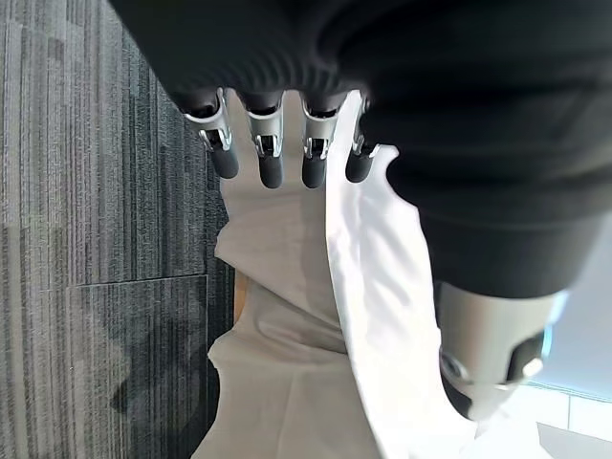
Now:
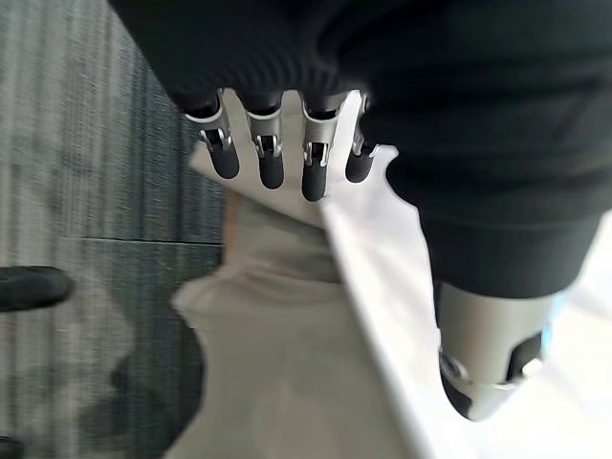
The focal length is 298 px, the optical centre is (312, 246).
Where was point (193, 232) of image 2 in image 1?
[177, 267]
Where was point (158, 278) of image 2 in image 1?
[149, 311]
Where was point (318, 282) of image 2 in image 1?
[318, 346]
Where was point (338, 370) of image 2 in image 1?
[330, 395]
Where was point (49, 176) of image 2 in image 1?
[51, 234]
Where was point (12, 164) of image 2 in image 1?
[17, 227]
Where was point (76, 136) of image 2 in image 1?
[73, 195]
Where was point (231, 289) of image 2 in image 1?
[252, 343]
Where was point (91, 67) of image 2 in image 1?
[82, 129]
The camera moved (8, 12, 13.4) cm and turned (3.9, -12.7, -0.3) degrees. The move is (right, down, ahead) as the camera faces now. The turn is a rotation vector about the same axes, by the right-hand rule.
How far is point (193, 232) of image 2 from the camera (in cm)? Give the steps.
Match in image 1: (177, 267)
Lens distortion: small
Without the rotation = (177, 267) rotated by (-3.9, 12.7, 0.3) degrees = (250, 285)
Disparity in x = 250 - 193 = 57 px
Pixels from centre = 250 - 312 = -62 px
Depth = (focal length * move right - pixels from centre * move ahead) / disparity = (298 * 8 - (-62) * 13.4) / 57 = (2384 - (-830.8)) / 57 = 3214.8 / 57 = 56.4 cm
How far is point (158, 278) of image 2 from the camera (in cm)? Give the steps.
Match in image 1: (149, 311)
Lens distortion: small
Without the rotation = (149, 311) rotated by (-3.9, 12.7, 0.3) degrees = (224, 325)
Disparity in x = 224 - 158 = 66 px
Pixels from centre = 224 - 312 = -88 px
Depth = (focal length * move right - pixels from centre * move ahead) / disparity = (298 * 8 - (-88) * 13.4) / 66 = (2384 - (-1179.2)) / 66 = 3563.2 / 66 = 54.0 cm
